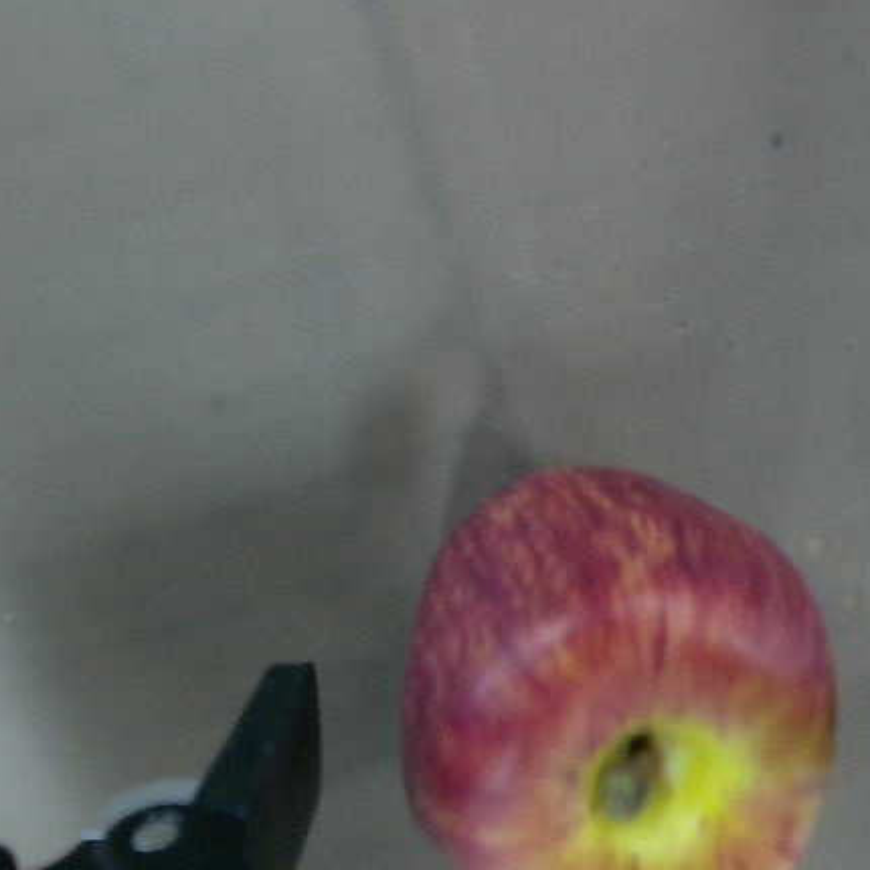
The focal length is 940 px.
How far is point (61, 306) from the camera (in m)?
0.183
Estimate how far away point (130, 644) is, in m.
0.196
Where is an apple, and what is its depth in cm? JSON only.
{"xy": [624, 680], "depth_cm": 12.8}
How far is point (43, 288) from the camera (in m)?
0.183
